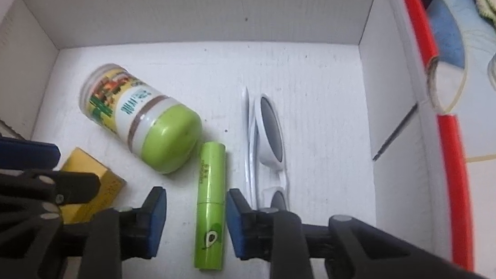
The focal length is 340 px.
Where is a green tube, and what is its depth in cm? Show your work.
Position in the image: (213, 171)
Endpoints: (208, 269), (214, 141)
Span in the image = sqrt((214 - 208)^2 + (269 - 141)^2) = 128 px
Actual span: about 8.0 cm
Depth = focal length * actual span / span in the image = 340 * 8.0 / 128 = 21.2 cm
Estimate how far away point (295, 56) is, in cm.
25.3
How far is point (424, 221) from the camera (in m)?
0.119
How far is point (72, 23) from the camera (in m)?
0.265
